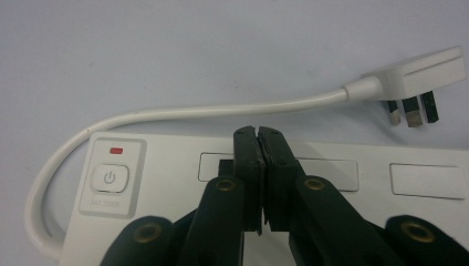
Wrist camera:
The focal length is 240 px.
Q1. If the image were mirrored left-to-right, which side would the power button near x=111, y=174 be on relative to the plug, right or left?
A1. Right

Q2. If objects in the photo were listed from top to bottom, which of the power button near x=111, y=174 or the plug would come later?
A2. The power button

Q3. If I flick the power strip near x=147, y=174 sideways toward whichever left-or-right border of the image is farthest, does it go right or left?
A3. Right

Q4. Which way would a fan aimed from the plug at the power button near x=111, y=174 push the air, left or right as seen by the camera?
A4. Left

